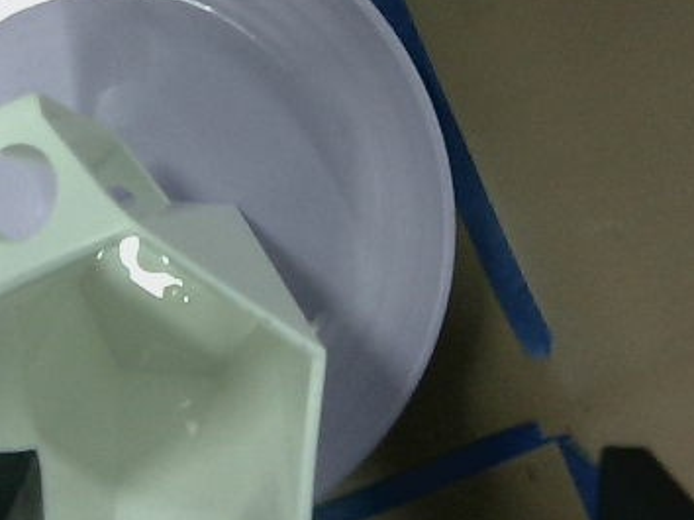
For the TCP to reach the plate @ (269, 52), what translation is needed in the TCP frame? 8 mm to the left, 70 mm up, 118 mm forward.
